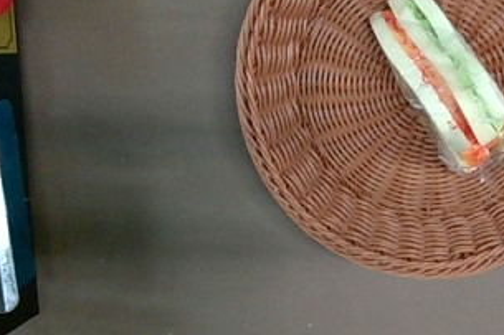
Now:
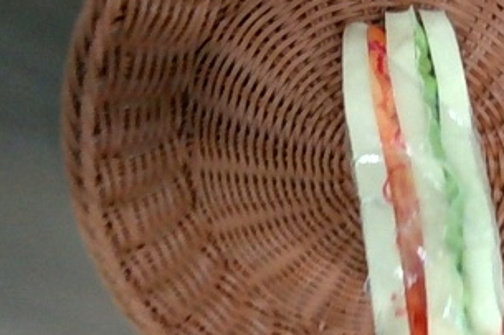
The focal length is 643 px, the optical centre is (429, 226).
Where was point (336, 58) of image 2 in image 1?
[371, 39]
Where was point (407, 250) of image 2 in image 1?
[445, 98]
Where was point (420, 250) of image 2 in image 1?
[452, 95]
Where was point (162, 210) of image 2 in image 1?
[310, 172]
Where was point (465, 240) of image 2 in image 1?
[472, 80]
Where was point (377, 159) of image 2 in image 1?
[413, 68]
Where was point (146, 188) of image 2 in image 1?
[297, 161]
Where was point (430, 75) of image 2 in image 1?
[423, 17]
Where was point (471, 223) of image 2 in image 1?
[473, 72]
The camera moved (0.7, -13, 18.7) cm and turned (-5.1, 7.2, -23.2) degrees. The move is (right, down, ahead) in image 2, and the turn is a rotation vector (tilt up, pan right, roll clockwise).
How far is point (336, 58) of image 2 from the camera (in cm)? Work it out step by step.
Match in image 1: (371, 39)
Lens distortion: small
Corrected for the turn = (371, 39) rotated by (5.1, -7.2, 23.2) degrees = (382, -51)
Shift in y = -51 - 58 = -109 px
Pixels from centre = -51 - 226 = -277 px
Depth = (focal length × move down - pixels from centre × move ahead) / shift = (643 × (-13) - (-277) × 18.7) / (-109) = (-8359 - (-5179.9)) / (-109) = -3179.1 / (-109) = 29.2 cm
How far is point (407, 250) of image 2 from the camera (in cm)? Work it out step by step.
Match in image 1: (445, 98)
Lens distortion: small
Corrected for the turn = (445, 98) rotated by (5.1, -7.2, 23.2) degrees = (428, 40)
Shift in y = 40 - 250 = -210 px
Pixels from centre = 40 - 226 = -186 px
Depth = (focal length × move down - pixels from centre × move ahead) / shift = (643 × (-13) - (-186) × 18.7) / (-210) = (-8359 - (-3478.2)) / (-210) = -4880.8 / (-210) = 23.2 cm
